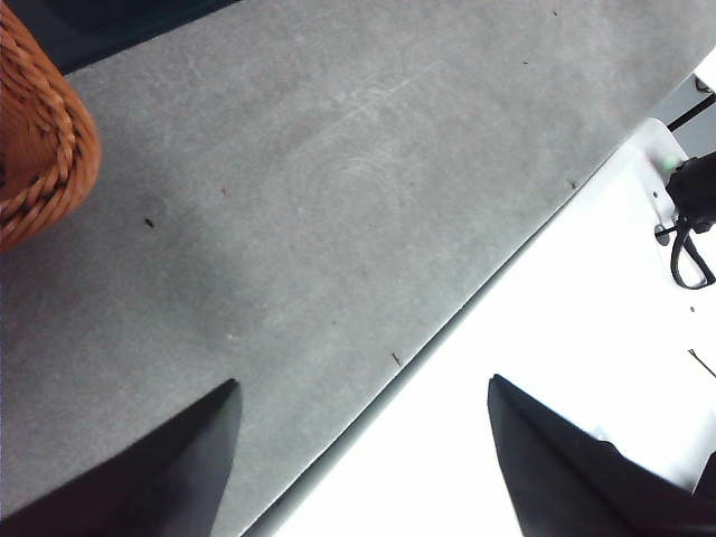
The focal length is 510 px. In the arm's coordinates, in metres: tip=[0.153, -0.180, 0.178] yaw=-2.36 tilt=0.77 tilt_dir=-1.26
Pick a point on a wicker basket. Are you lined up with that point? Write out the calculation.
Wicker basket: at (39, 141)
Where the gripper would land if lowered vertically: (244, 413)
Error right in the picture ≈ -0.099 m
Error up in the picture ≈ 0.102 m
Picture right, in the arm's axes = (cos(yaw), sin(yaw)) = (cos(-2.36), sin(-2.36)) = (-0.710, -0.704)
Picture up, in the arm's axes = (-sin(yaw), cos(yaw)) = (0.704, -0.710)
Move = error right · picture right + error up · picture up = -0.099 · (-0.710, -0.704) + 0.102 · (0.704, -0.710) = (0.142, -0.003) m
Target = tip + move = (0.153, -0.180) + (0.142, -0.003) = (0.295, -0.183) m
Length of the move = √(0.142² + (-0.003)²) = 0.142 m
Lined up (within 0.02 m)? 0.142 ≥ 0.02, so no
